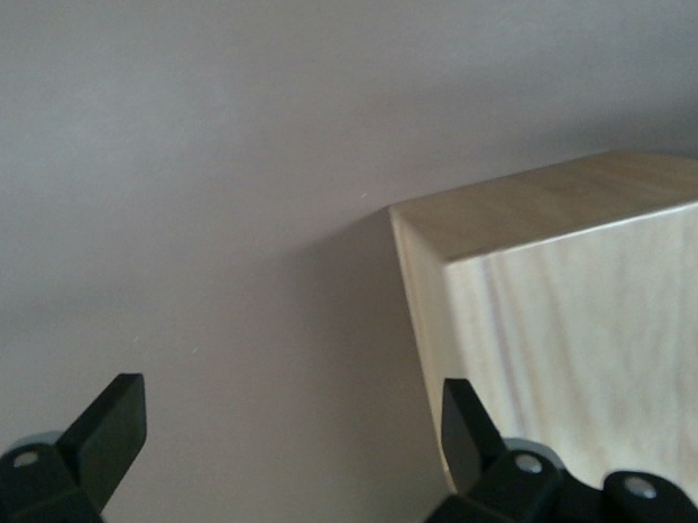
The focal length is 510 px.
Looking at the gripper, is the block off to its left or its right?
The lateral correction needed for the block is to the right.
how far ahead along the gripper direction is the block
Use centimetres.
For the fingertips to be even with the block, the arm must advance 18.9 centimetres.
